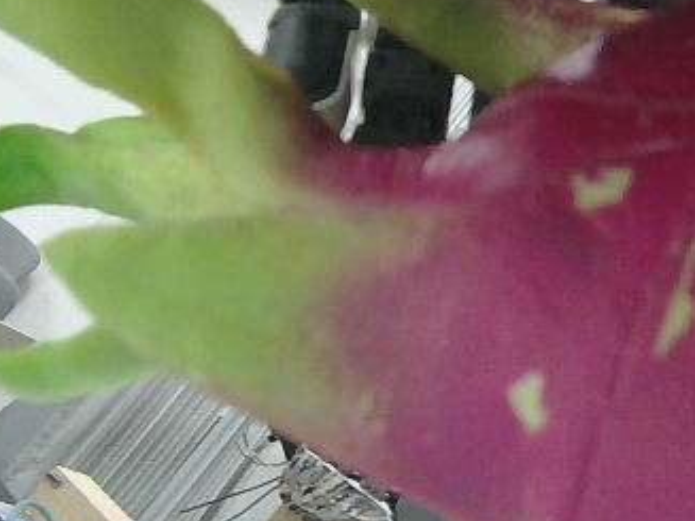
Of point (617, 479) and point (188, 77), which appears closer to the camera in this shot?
point (617, 479)

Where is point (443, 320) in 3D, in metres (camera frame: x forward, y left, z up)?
(0.082, -0.008, -0.005)

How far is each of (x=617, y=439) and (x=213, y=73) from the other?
5.5 centimetres

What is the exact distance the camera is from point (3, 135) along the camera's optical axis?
12.9cm

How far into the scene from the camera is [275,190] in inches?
3.87

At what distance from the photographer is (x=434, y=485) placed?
86mm

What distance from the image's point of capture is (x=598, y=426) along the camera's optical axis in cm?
7.6

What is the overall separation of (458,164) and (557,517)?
0.030 metres

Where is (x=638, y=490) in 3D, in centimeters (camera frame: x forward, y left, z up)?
(7.5, -2.2, -1.7)

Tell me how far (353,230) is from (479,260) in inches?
0.54

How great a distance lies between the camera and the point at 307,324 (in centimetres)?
9.0

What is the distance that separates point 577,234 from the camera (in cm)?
7.6

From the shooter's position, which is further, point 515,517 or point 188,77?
point 188,77

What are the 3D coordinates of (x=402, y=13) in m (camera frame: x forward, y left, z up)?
(0.106, -0.006, 0.027)

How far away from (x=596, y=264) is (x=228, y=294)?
0.036 metres

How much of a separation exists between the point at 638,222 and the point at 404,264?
2.1 cm

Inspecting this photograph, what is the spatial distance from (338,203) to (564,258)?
2.4 centimetres

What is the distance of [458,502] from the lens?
0.085 metres

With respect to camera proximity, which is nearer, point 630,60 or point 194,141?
point 630,60

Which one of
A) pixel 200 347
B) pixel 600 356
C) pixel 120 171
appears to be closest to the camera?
pixel 600 356

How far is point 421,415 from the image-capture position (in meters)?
0.085

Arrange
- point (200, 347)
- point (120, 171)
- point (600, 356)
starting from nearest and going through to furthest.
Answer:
point (600, 356) → point (200, 347) → point (120, 171)

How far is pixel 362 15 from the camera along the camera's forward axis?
12.4cm
